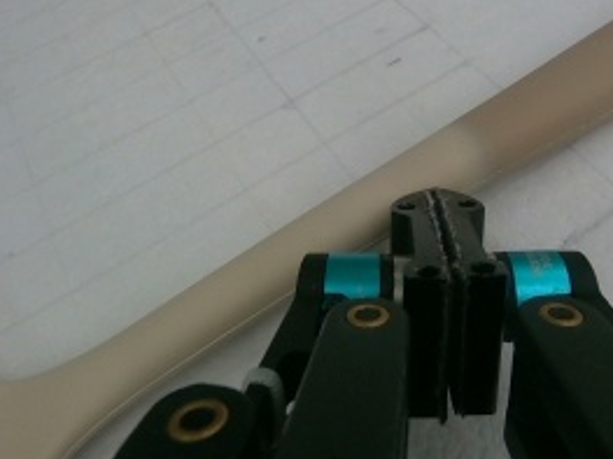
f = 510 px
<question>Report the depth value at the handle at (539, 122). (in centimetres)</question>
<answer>9.4 centimetres</answer>
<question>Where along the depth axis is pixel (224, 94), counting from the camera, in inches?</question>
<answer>5.8 inches</answer>
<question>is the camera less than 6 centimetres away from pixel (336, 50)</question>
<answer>nope</answer>
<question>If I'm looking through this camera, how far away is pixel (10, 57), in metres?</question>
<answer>0.179 metres</answer>
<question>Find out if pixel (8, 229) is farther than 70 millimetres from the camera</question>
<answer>yep</answer>
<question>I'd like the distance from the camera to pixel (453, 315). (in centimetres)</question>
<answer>7.1 centimetres</answer>
